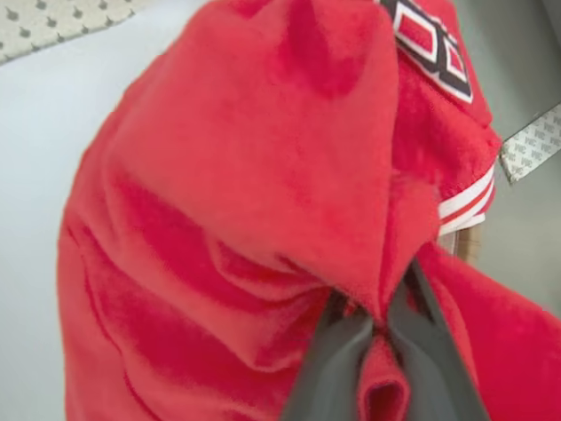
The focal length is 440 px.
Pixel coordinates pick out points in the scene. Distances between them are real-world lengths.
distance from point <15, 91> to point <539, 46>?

383 millimetres

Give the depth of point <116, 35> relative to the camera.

257 millimetres

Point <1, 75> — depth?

241 millimetres

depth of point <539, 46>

348 millimetres

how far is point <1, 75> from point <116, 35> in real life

58 millimetres

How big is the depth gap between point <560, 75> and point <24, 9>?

137 millimetres

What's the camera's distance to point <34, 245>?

254 millimetres

